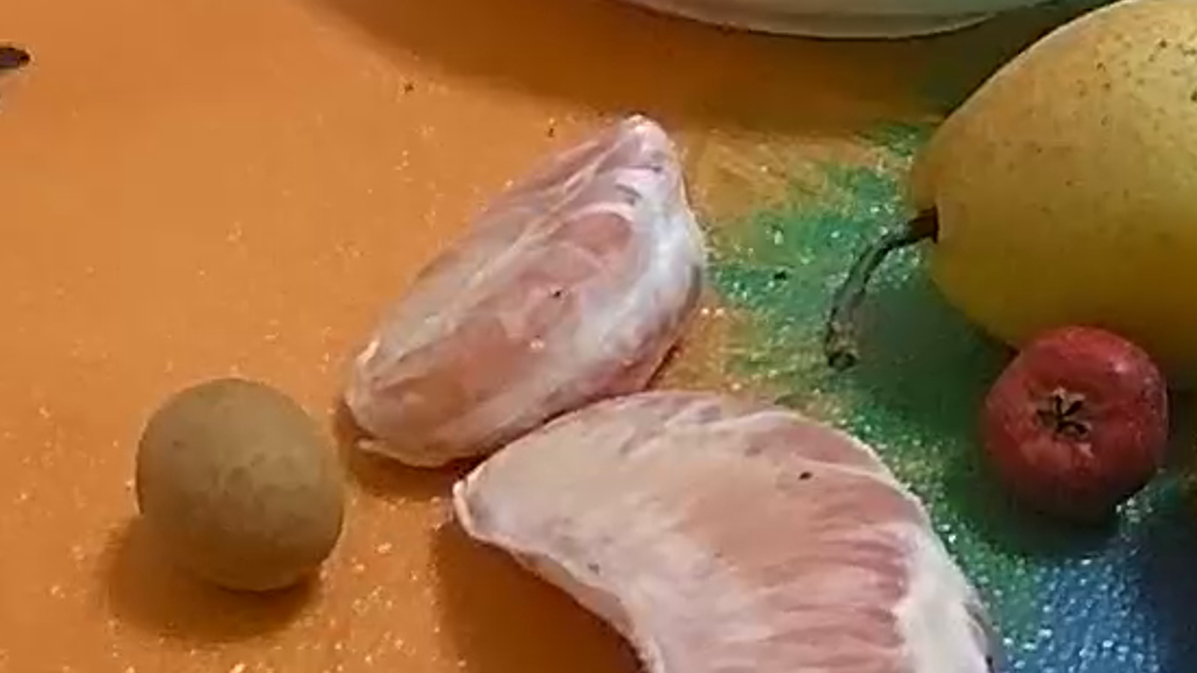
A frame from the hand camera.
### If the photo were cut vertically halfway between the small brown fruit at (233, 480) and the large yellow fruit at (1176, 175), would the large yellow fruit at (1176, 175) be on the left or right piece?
right

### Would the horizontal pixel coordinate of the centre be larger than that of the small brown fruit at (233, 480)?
yes

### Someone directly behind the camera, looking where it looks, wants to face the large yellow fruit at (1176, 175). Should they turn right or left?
right

